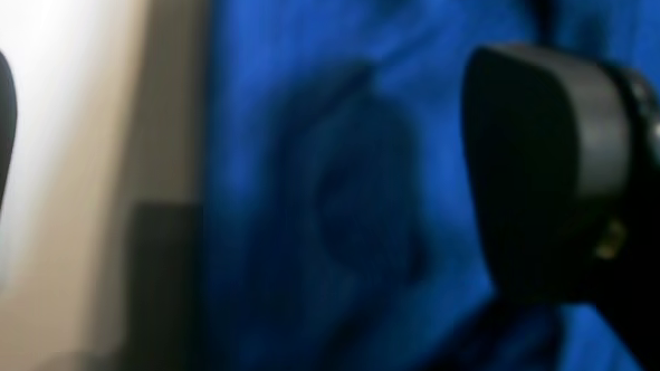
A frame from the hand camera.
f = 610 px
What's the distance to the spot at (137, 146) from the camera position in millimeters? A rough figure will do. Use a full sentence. The range from the camera to the spot at (137, 146) is 128 mm.
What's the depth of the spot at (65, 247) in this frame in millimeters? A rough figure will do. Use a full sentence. In this image, the depth of the spot at (65, 247) is roughly 122 mm.
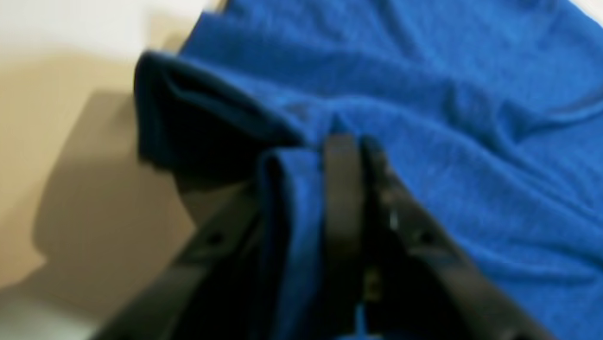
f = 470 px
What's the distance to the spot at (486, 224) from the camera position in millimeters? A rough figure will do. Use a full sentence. The range from the camera to the spot at (486, 224) is 208 mm.
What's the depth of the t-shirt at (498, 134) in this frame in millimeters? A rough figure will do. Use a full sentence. In this image, the depth of the t-shirt at (498, 134) is roughly 220 mm.
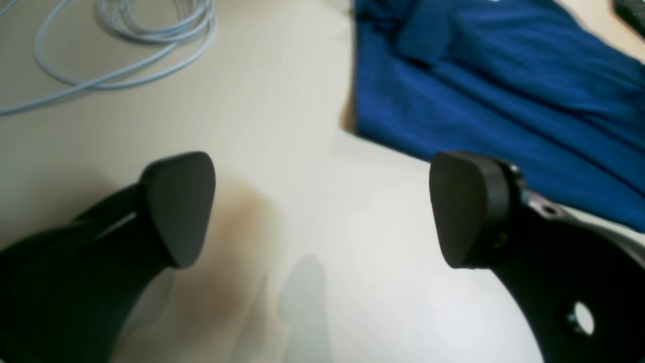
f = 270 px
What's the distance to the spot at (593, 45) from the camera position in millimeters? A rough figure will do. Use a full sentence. The range from the camera to the spot at (593, 45) is 332 mm.
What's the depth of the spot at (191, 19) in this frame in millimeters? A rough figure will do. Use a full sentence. In this image, the depth of the spot at (191, 19) is roughly 266 mm.
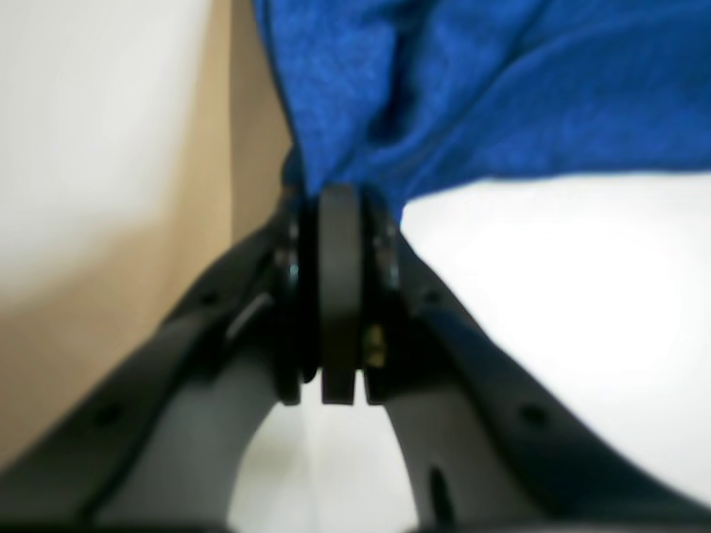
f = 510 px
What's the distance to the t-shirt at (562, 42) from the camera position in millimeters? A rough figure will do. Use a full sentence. The range from the camera to the t-shirt at (562, 42) is 156 mm.
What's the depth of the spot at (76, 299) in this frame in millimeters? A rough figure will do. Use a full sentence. In this image, the depth of the spot at (76, 299) is roughly 155 mm.
